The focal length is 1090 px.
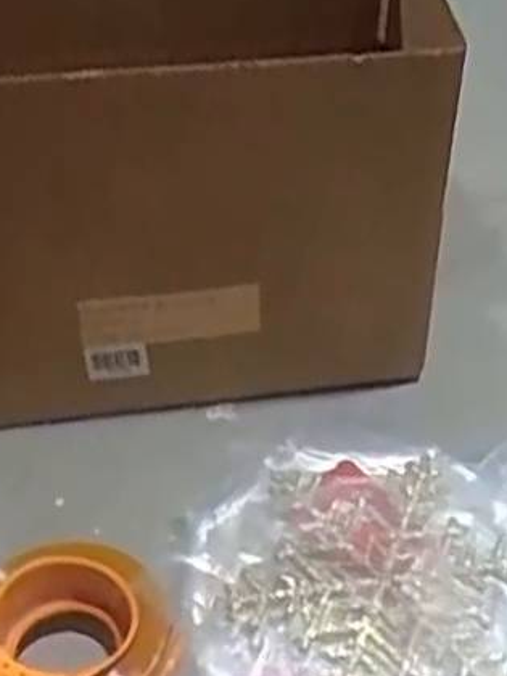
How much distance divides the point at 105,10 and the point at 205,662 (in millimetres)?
451

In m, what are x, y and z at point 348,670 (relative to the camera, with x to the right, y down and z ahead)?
(0.051, 0.178, 0.574)

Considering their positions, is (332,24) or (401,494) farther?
(332,24)

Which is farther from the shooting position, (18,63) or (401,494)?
(18,63)

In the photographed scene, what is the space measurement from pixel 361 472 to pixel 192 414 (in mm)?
148

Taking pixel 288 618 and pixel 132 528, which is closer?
pixel 288 618

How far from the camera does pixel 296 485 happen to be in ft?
2.150

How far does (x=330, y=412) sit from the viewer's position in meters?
0.761

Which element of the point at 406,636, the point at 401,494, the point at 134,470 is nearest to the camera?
the point at 406,636

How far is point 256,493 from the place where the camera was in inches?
25.58

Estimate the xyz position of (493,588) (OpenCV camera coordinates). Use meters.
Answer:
(0.137, 0.143, 0.612)

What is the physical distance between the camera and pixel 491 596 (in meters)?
0.608

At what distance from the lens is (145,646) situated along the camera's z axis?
585mm

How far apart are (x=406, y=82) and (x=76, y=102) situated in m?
0.181

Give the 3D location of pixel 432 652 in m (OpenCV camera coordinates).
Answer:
(0.097, 0.171, 0.581)

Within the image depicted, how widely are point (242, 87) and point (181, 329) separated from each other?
17.2cm

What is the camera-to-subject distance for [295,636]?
0.592 m

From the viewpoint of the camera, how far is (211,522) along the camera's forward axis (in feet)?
2.101

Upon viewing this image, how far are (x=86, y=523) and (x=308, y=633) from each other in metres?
0.187

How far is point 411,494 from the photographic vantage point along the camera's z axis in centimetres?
65.5

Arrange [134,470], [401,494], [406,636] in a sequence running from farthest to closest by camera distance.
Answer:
[134,470] → [401,494] → [406,636]

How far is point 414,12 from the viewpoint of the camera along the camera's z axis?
27.42 inches

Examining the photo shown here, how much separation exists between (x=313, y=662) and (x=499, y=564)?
12.7 cm
